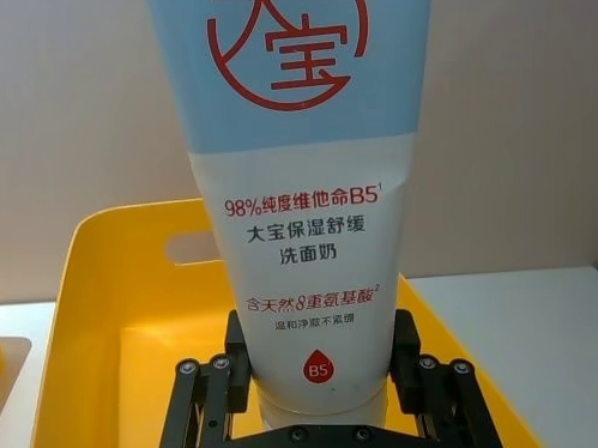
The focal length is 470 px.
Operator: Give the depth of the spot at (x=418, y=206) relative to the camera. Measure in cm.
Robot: approx. 46.4cm
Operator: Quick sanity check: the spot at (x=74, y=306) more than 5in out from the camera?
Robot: yes
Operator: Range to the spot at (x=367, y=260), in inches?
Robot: approx. 5.3in
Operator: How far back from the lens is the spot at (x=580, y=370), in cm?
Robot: approx. 39.7cm
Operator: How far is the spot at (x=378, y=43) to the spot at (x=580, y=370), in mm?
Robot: approx. 396mm
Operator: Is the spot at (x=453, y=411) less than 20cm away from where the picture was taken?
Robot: yes
